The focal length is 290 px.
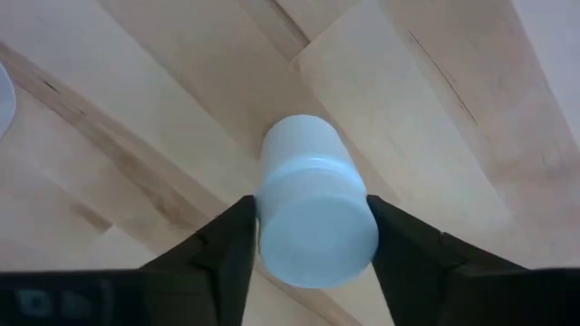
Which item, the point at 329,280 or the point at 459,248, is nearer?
the point at 459,248

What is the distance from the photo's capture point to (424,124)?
14.9 centimetres

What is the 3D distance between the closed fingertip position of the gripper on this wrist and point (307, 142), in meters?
0.03

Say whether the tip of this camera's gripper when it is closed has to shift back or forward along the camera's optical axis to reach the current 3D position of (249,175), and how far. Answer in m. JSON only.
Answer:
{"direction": "forward", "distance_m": 0.050}

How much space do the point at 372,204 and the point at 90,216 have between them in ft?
0.53

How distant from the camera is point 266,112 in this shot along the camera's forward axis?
144 mm

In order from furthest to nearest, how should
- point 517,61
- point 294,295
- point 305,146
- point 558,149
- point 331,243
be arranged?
point 294,295 → point 558,149 → point 517,61 → point 305,146 → point 331,243

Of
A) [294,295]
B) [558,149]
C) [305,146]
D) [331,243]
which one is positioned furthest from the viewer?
[294,295]

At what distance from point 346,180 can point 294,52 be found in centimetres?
6.8

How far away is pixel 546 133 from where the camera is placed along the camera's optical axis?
6.05 inches

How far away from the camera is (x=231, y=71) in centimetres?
13.6

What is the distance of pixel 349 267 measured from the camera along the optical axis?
95mm

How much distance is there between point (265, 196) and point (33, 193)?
0.15 meters

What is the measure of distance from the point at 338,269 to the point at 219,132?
8.9 centimetres

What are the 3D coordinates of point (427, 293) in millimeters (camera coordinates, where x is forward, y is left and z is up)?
(66, -31, -30)

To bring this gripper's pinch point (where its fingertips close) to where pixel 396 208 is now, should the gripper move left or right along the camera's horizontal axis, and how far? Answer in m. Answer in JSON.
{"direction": "right", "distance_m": 0.023}

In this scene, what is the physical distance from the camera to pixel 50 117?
0.14m

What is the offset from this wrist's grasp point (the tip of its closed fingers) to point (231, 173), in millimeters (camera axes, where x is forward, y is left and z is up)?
(49, 41, 13)

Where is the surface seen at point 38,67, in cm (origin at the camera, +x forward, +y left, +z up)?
(13.1, 11.3, 4.3)

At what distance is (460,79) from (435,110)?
0.02m

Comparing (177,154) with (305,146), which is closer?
(305,146)

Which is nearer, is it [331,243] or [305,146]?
[331,243]

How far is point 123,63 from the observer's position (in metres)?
0.13

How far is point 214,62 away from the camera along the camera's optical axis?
5.28 inches

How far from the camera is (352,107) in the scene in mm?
144

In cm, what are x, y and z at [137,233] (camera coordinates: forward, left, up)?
(17.5, 9.1, -4.2)

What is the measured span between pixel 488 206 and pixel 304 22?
14.8 centimetres
